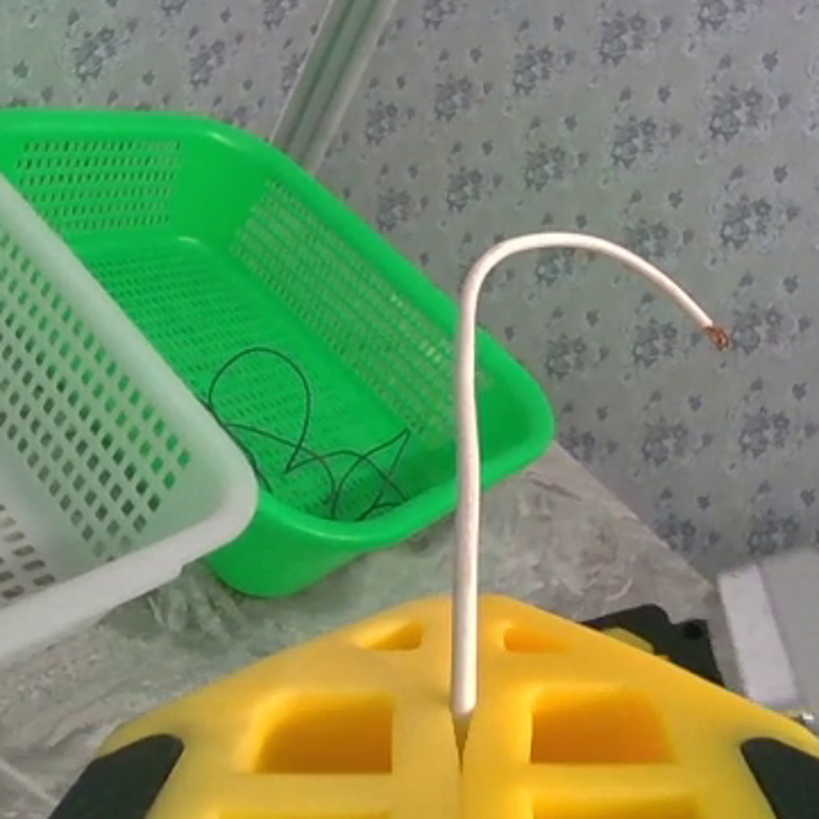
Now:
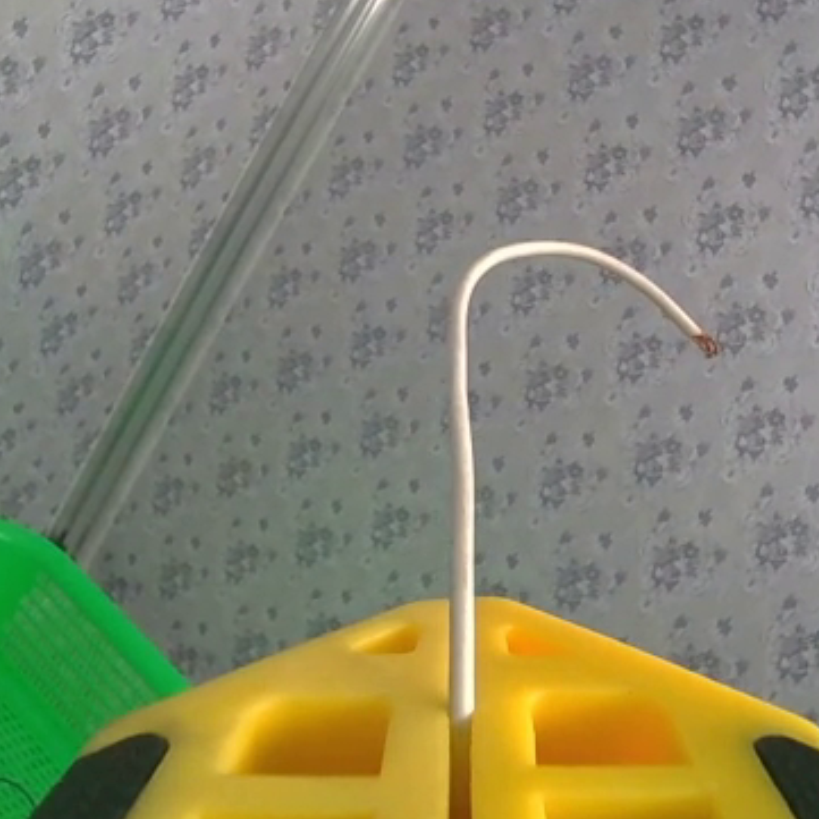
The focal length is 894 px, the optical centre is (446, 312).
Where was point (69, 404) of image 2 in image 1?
[275, 17]
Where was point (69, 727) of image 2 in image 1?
[313, 328]
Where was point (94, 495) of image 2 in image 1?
[304, 126]
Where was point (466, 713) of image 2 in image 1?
on the gripper
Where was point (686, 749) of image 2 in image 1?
on the gripper
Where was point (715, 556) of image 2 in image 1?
out of view
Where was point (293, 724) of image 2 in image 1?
on the gripper
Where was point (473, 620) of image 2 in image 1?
on the gripper
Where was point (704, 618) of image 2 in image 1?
out of view
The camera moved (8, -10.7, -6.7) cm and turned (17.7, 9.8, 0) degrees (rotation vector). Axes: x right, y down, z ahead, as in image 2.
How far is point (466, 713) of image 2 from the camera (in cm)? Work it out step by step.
Same point in image 1: it moves with the camera, so can't triangulate
Estimated depth: about 6.8 cm
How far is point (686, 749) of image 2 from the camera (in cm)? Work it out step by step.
Same point in image 1: it moves with the camera, so can't triangulate
Estimated depth: about 6.3 cm
